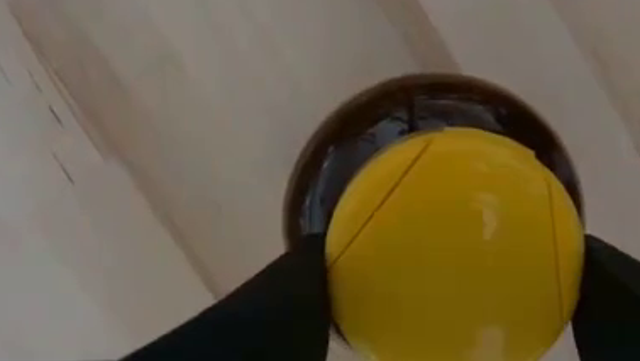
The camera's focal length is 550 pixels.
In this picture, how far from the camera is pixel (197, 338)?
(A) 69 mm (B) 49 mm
A
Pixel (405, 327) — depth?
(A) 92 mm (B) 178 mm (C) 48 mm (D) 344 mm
A
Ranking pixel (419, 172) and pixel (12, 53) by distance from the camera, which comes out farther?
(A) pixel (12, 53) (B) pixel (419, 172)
A
